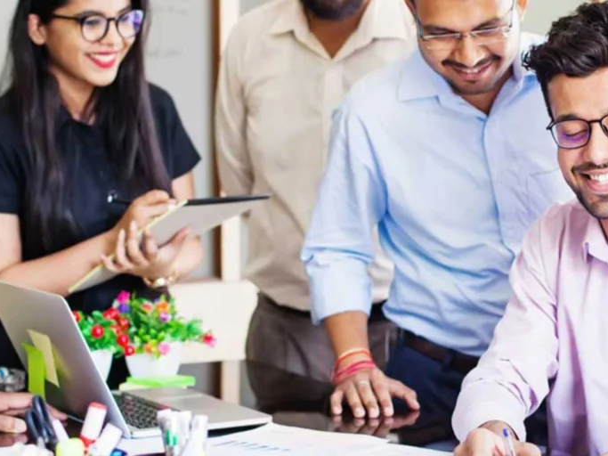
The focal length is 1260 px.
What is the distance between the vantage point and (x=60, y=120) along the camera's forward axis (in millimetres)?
2805

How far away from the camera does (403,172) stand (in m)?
2.59

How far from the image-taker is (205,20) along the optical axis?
4531mm

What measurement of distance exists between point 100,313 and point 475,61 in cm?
88

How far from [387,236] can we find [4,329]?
86 cm

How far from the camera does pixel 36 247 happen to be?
2761 millimetres

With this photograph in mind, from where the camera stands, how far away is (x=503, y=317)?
7.19ft

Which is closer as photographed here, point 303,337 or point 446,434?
point 446,434

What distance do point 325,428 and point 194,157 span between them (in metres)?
1.09

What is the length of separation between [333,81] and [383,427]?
152 cm

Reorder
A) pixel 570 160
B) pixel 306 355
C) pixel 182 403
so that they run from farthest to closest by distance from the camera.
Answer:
pixel 306 355 → pixel 182 403 → pixel 570 160

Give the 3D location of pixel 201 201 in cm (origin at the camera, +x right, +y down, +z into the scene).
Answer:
(-20, -5, 241)

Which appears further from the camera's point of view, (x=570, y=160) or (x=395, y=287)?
(x=395, y=287)

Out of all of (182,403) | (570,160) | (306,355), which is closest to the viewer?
(570,160)

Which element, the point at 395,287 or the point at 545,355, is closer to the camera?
the point at 545,355

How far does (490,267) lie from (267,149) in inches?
46.8

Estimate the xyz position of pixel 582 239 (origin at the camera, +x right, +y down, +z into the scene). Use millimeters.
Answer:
(472, 19, 2119)

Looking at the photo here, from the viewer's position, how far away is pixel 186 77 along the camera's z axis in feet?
14.9

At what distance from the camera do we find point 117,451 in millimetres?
1633

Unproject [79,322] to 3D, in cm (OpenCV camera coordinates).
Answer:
(-44, 18, 246)

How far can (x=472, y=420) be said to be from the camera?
6.48ft

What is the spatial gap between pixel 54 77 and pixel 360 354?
0.96 metres

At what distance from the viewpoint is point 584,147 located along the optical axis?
1966 mm
